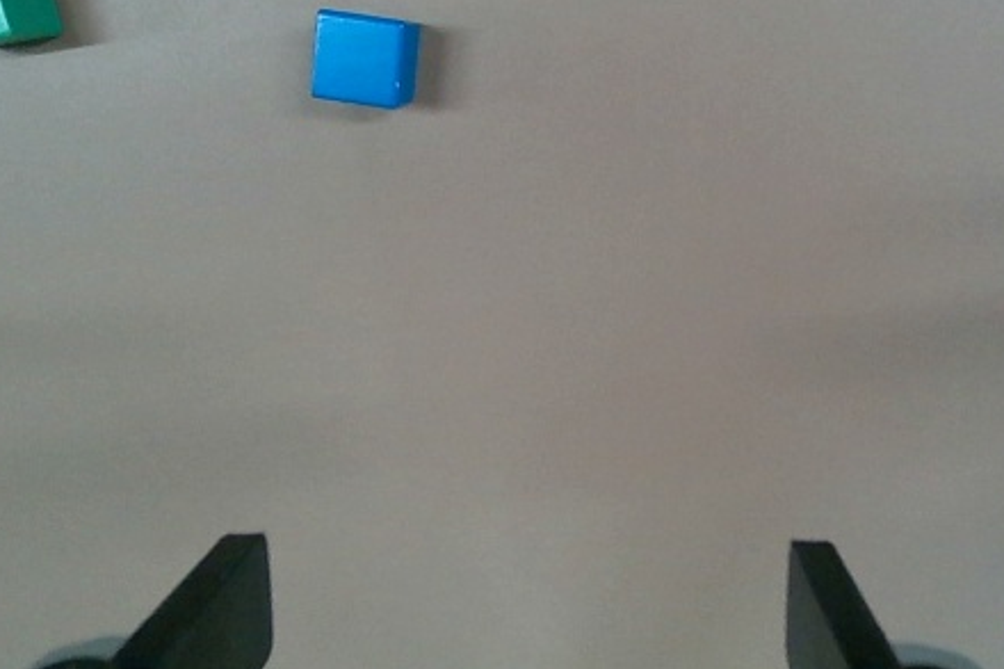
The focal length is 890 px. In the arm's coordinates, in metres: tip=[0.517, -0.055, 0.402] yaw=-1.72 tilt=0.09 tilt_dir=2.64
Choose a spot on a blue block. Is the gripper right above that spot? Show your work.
Blue block: at (366, 65)
Spot straight below the gripper: (593, 209)
Error right in the picture ≈ -0.126 m
Error up in the picture ≈ 0.091 m
Picture right, in the arm's axes = (cos(yaw), sin(yaw)) = (cos(-1.72), sin(-1.72)) = (-0.149, -0.989)
Picture up, in the arm's axes = (-sin(yaw), cos(yaw)) = (0.989, -0.149)
Move = error right * picture right + error up * picture up = -0.126 * (-0.149, -0.989) + 0.091 * (0.989, -0.149) = (0.109, 0.111) m
Target = tip + move = (0.517, -0.055) + (0.109, 0.111) = (0.626, 0.056) m
Distance to move = sqrt(0.109^2 + 0.111^2) = 0.156 m
Lined up (within 0.02 m)? 0.156 >= 0.02, so no
